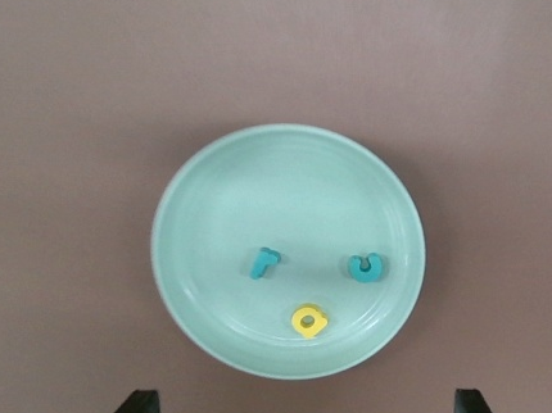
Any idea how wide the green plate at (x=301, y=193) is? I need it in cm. 19.7 cm.
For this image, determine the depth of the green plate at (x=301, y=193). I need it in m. 0.369 m.
